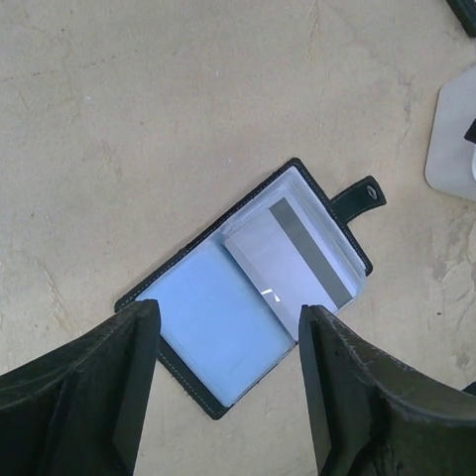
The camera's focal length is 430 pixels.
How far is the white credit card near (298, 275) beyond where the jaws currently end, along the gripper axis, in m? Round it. 0.09 metres.
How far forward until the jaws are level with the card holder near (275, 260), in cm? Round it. 10 centimetres.
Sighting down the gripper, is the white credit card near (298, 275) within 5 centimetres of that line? No.
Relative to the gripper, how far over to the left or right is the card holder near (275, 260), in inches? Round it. Right by 1 inch.
